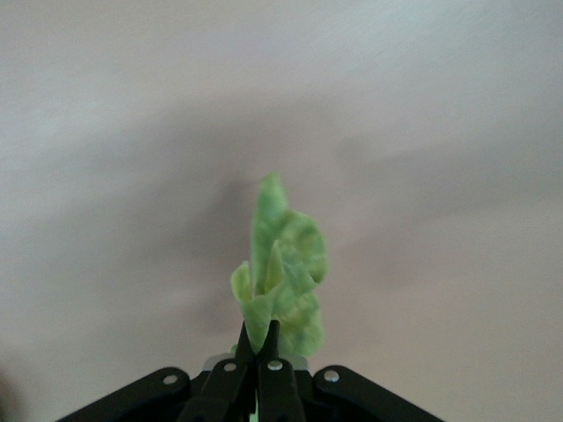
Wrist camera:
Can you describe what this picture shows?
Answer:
A black gripper appears to hold a crinkled, leafy-looking green object above a plain, pale surface with soft shadows.
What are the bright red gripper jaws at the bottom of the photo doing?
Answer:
The gripper jaws are black, not red, and they appear to be holding a crinkled green object.
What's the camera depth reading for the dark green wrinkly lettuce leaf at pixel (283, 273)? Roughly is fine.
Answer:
0.17 meters or so.
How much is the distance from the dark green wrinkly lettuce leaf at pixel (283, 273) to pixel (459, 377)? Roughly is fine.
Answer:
0.27 meters
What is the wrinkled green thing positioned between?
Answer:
The black gripper jaws
